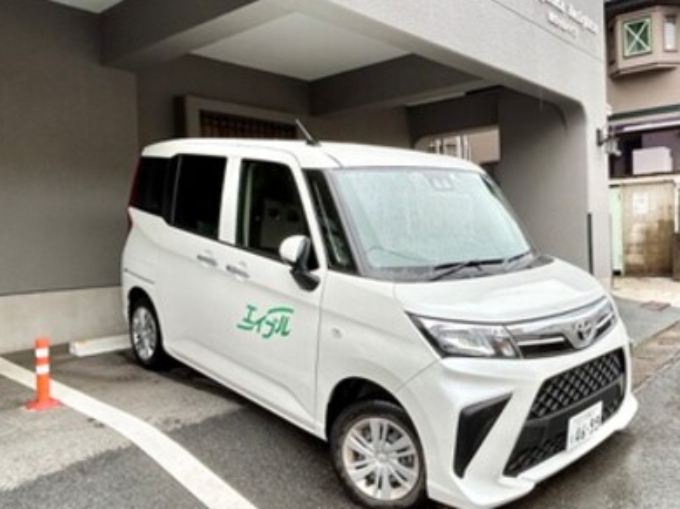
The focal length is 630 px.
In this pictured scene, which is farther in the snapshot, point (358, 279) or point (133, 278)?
point (133, 278)

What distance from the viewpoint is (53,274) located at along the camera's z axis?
22.1 ft

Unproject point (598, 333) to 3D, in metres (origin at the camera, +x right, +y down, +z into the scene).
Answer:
(1.45, 0.44, 3.29)

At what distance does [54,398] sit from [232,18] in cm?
318

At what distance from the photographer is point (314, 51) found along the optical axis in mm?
7581

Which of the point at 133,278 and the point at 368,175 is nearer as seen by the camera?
the point at 368,175

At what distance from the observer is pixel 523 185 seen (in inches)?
366

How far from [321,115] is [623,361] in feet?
21.8

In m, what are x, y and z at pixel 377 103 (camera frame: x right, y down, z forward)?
(0.57, -2.06, 8.57)

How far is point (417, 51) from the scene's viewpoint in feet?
20.1

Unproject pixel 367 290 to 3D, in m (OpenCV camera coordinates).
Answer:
(0.16, 0.18, 3.20)

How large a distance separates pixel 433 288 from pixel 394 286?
20 cm

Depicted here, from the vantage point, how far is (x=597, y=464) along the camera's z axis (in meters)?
3.63

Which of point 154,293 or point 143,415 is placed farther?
point 154,293

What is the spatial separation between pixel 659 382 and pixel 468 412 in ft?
11.0

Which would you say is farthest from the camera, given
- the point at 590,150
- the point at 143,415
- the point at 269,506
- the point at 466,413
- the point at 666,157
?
the point at 666,157

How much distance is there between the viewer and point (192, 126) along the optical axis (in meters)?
7.89

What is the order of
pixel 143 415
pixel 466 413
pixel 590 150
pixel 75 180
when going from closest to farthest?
pixel 466 413, pixel 143 415, pixel 75 180, pixel 590 150

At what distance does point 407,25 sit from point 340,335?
3.33 meters

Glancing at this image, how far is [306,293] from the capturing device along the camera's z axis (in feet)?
11.7

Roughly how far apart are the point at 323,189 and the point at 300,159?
12.6 inches

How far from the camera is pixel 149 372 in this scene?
5.53 metres

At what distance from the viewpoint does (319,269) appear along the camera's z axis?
350 cm
